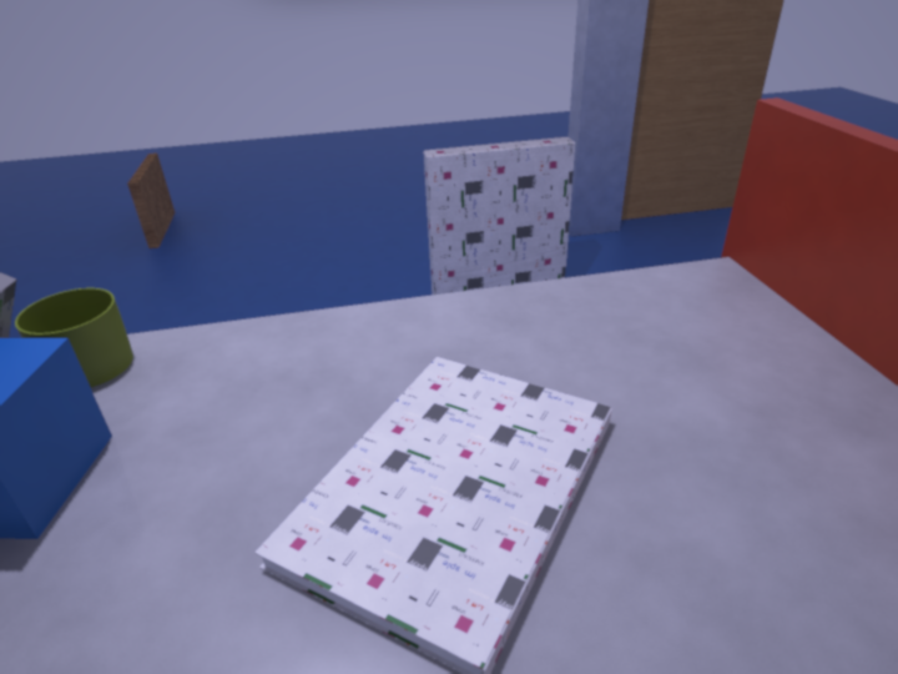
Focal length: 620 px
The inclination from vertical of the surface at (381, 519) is 90 deg.
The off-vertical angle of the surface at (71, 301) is 1 deg.
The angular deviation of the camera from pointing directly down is 56 deg.
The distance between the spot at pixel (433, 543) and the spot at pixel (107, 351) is 30.9 centimetres.
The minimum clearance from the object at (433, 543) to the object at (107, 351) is 22.5 centimetres.
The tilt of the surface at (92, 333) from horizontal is 89 deg.
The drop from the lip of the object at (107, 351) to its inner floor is 5.0 centimetres.
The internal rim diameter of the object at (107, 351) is 6.5 centimetres.
